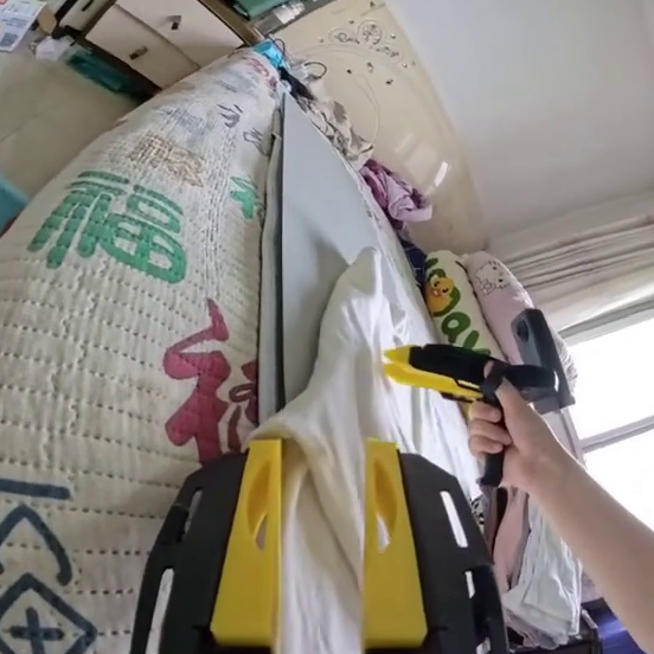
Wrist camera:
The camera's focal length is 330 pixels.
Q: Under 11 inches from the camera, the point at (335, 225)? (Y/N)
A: N
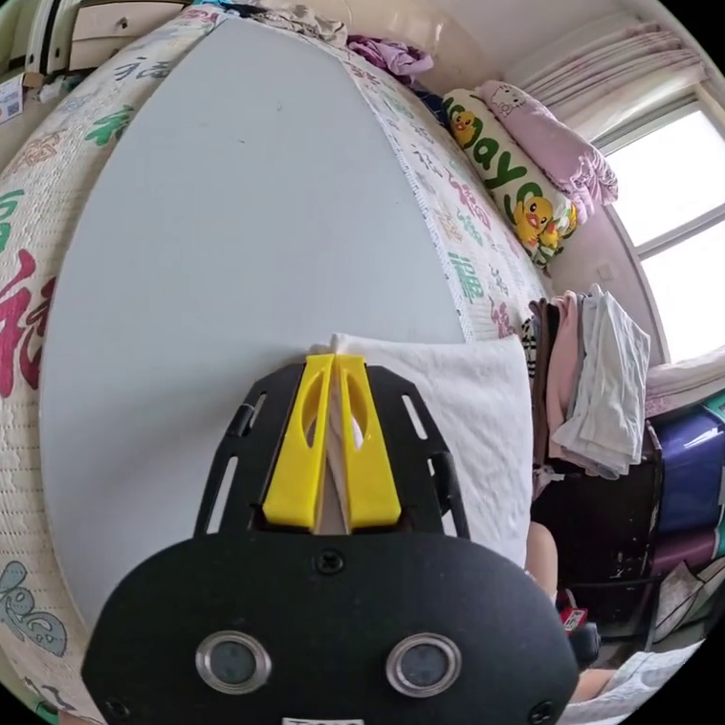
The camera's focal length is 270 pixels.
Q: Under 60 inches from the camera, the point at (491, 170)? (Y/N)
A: Y
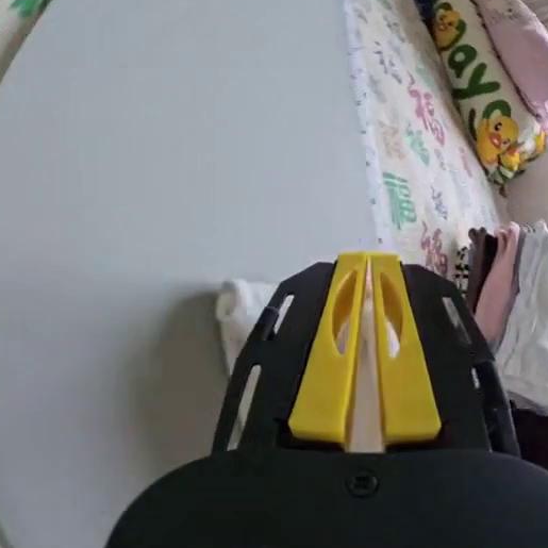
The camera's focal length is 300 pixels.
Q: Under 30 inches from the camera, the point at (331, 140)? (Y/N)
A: Y
